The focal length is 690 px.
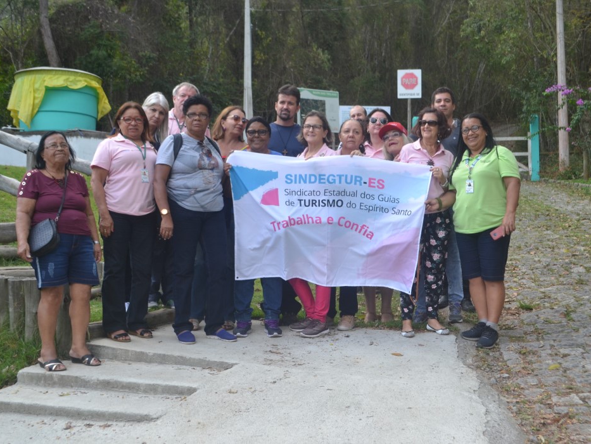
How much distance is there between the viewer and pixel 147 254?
5.96 meters

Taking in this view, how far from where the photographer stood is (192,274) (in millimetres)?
5994

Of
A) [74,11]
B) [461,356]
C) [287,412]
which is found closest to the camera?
[287,412]

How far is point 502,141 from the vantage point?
23528 mm

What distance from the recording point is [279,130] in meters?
6.79

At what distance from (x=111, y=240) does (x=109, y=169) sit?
592mm

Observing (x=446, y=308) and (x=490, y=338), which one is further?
(x=446, y=308)

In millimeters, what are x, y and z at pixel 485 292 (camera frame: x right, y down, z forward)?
(1612, 599, 5830)

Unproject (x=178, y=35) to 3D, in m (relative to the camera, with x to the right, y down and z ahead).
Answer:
(-4.24, -6.80, 25.51)

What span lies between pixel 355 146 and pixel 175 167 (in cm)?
170

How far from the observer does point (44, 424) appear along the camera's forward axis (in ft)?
15.3

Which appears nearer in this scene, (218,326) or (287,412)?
(287,412)

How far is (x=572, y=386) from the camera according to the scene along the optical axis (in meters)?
4.74

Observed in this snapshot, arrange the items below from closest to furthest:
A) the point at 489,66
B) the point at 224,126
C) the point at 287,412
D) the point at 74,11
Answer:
the point at 287,412 < the point at 224,126 < the point at 74,11 < the point at 489,66

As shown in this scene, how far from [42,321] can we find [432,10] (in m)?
30.4

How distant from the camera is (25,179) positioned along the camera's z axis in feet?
17.5

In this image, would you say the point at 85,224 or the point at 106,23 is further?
the point at 106,23

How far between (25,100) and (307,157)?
1411 cm

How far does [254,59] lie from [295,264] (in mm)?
23646

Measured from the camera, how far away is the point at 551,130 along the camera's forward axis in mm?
24338

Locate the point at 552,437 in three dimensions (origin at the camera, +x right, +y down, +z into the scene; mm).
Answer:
(1504, 1258, 4005)

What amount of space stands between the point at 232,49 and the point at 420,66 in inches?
375

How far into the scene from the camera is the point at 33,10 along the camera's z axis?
73.3ft
